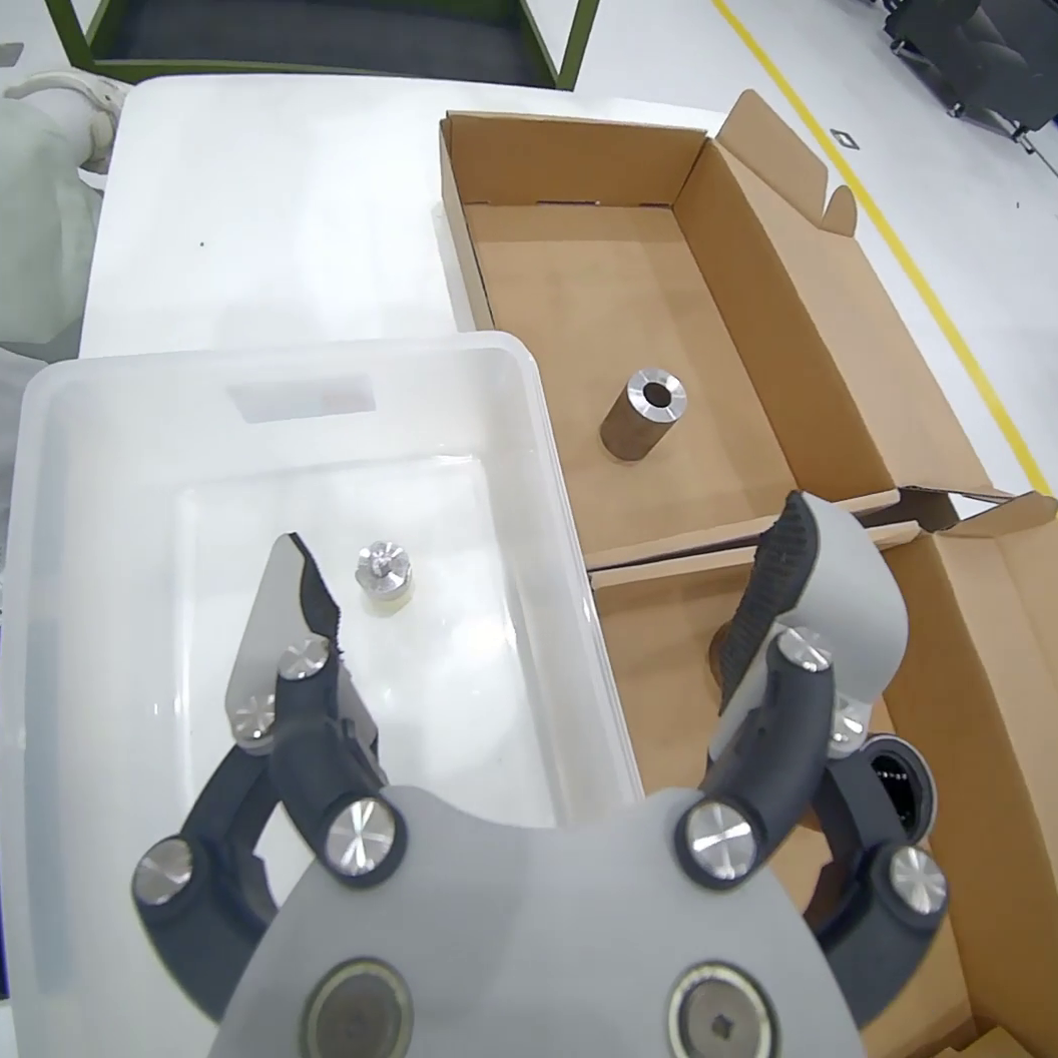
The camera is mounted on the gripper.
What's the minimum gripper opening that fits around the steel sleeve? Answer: I'd put it at 3.5 cm.
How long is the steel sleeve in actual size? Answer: My estimate is 6.2 cm.
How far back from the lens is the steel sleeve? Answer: 27.8 cm or so.
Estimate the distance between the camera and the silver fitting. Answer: I'd say 21.7 cm.
